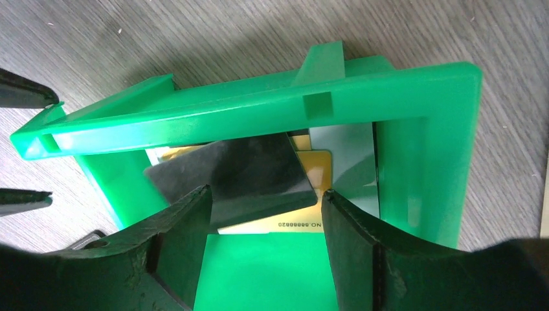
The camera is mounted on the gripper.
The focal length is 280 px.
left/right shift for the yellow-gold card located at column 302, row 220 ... right: 2 centimetres
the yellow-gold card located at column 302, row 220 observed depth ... 16 centimetres
